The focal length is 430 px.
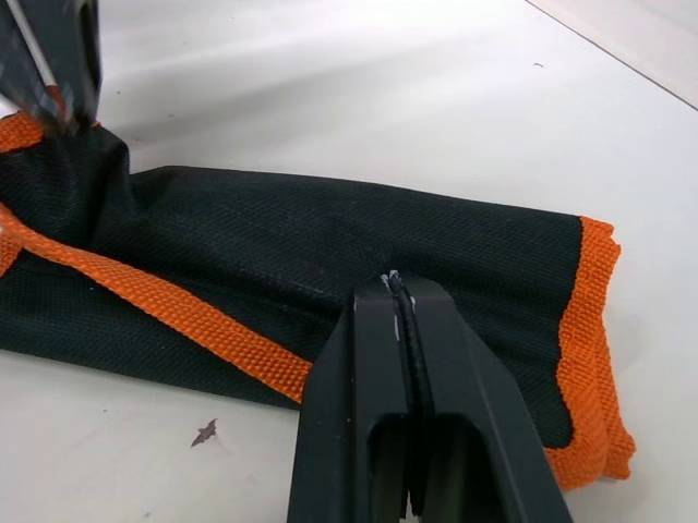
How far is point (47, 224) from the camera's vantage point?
10.3cm

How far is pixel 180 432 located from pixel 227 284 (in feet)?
0.111

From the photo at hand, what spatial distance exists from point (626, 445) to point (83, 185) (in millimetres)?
141

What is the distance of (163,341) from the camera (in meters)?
0.096

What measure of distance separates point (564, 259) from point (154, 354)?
0.101 meters

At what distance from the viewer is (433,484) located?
62mm

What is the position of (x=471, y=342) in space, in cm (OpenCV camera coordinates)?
(1.9, 1.3, 6.8)

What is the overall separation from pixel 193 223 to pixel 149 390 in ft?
0.131

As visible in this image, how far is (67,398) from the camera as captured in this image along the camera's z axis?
94mm

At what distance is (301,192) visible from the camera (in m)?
0.118

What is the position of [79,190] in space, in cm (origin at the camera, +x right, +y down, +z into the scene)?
(-6.9, -1.7, 10.7)

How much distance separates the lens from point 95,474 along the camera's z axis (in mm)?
88

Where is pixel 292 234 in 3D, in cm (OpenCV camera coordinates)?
(-1.4, -0.6, 10.8)

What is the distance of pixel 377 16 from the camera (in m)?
0.214

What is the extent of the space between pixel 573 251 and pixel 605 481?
53 mm

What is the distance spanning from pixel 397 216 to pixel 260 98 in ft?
0.289

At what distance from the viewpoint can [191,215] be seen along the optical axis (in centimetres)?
10.7

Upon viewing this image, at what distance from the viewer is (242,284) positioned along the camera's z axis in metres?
0.102
